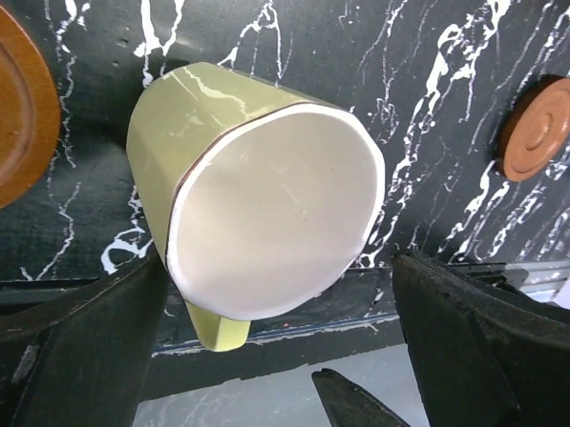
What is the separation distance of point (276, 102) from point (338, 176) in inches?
1.46

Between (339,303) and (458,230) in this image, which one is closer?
(339,303)

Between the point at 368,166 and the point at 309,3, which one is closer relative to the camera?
the point at 368,166

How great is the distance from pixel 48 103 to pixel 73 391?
13.1 centimetres

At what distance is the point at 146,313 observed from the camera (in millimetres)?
123

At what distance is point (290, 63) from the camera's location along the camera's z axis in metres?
0.220

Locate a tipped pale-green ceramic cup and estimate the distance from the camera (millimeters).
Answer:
(272, 208), 153 millimeters

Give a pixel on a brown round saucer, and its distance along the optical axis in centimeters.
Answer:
[10,112], 15.7 centimeters

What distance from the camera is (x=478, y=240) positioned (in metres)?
0.454

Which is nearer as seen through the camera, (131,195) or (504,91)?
(131,195)

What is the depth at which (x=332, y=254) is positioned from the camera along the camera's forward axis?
139mm

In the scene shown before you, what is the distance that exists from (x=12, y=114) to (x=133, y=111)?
49 millimetres

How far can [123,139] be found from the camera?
0.638 feet

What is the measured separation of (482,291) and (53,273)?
0.710ft

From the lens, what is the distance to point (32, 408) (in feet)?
0.224

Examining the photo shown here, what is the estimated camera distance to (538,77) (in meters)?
0.350

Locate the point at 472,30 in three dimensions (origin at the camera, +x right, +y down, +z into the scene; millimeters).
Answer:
(141, -138, 278)

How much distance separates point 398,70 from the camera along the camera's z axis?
10.32 inches

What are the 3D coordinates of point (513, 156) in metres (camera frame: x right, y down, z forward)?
(0.232, -0.058, 0.376)
